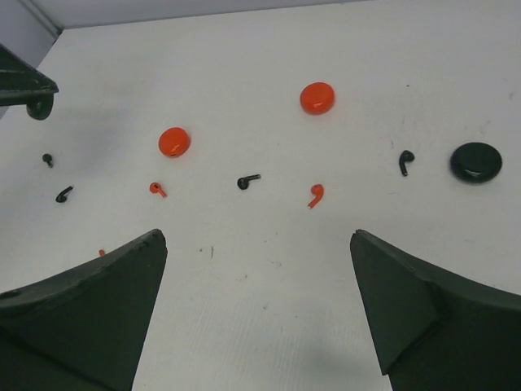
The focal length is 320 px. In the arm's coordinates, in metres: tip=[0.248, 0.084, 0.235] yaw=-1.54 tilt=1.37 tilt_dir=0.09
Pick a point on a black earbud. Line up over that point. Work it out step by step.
Black earbud: pixel (408, 156)
Where the gripper would land: (318, 305)
Error right in the picture ≈ 0.122 m
Error up in the picture ≈ 0.163 m
Picture right, in the arm's axes = (cos(yaw), sin(yaw)) = (cos(-1.54), sin(-1.54)) = (0.031, -1.000)
Picture up, in the arm's axes = (-sin(yaw), cos(yaw)) = (1.000, 0.031)
Move = error right × picture right + error up × picture up = 0.122 × (0.031, -1.000) + 0.163 × (1.000, 0.031) = (0.167, -0.117) m
Target = tip + move = (0.248, 0.084) + (0.167, -0.117) = (0.415, -0.033) m
Length of the move = √(0.167² + (-0.117)²) = 0.204 m
Lined up before the move (within 0.02 m)? 0.204 ≥ 0.02, so no
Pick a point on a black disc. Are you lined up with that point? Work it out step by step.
Black disc: pixel (476, 162)
Where the gripper would land: (318, 305)
Error right in the picture ≈ 0.186 m
Error up in the picture ≈ 0.137 m
Picture right, in the arm's axes = (cos(yaw), sin(yaw)) = (cos(-1.54), sin(-1.54)) = (0.031, -1.000)
Picture up, in the arm's axes = (-sin(yaw), cos(yaw)) = (1.000, 0.031)
Move = error right × picture right + error up × picture up = 0.186 × (0.031, -1.000) + 0.137 × (1.000, 0.031) = (0.143, -0.182) m
Target = tip + move = (0.248, 0.084) + (0.143, -0.182) = (0.391, -0.098) m
Length of the move = √(0.143² + (-0.182)²) = 0.231 m
Lined up (within 0.02 m)? 0.231 ≥ 0.02, so no
